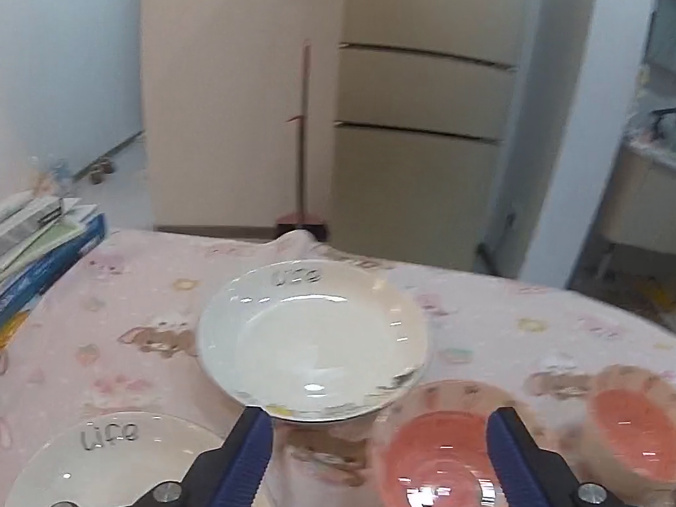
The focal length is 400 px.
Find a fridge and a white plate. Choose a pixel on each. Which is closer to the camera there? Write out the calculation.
Fridge: at (407, 42), depth ≈ 93.1 cm
White plate: at (306, 341), depth ≈ 36.1 cm
Depths: 36.1 < 93.1
Closer to the camera: white plate
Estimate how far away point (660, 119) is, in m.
1.411
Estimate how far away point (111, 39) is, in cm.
215.0
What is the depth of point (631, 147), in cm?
120.1
